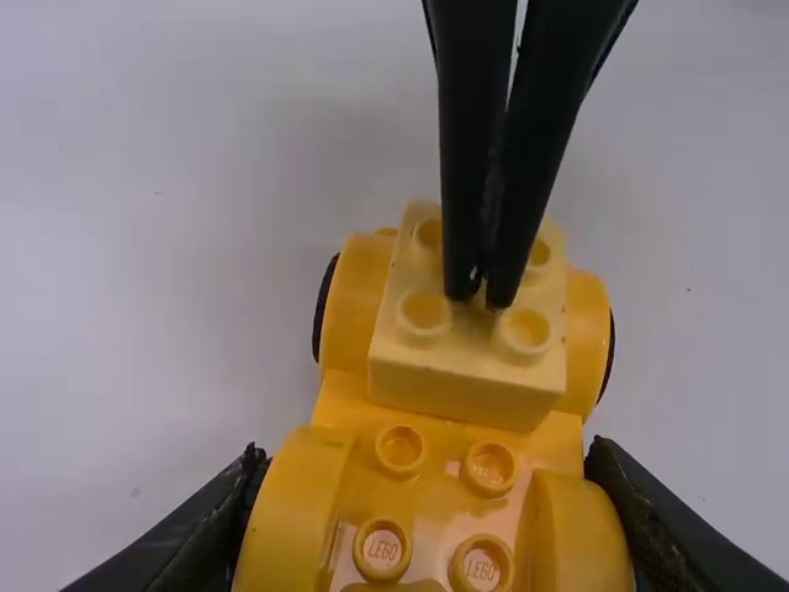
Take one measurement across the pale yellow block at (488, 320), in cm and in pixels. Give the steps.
Real span: about 3.2 cm
Edge pixels: (381, 301), (565, 334)
Span in the image = sqrt((565 - 381)^2 + (334 - 301)^2) = 187 px
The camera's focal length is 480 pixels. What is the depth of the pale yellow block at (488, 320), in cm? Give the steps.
Distance = focal length * real span / span in the image = 480 * 3.2 / 187 = 8.2 cm
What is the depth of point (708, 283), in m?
0.143
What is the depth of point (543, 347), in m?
0.078
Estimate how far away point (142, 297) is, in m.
0.126
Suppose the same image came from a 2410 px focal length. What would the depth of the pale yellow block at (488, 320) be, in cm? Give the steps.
Distance = focal length * real span / span in the image = 2410 * 3.2 / 187 = 41.2 cm
